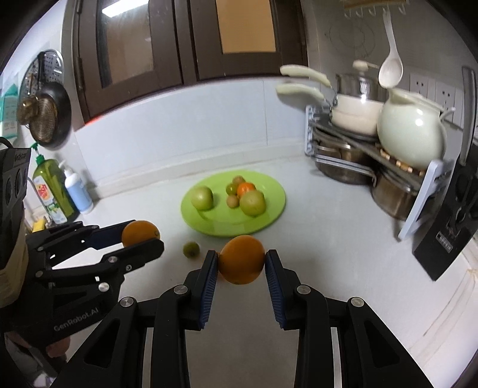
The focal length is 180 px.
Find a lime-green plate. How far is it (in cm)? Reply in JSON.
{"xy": [221, 221], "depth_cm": 35.3}
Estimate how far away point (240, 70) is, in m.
0.44
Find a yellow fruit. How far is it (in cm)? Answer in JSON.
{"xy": [243, 256], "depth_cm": 11.3}
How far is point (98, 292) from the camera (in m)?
0.07
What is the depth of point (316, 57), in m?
0.40
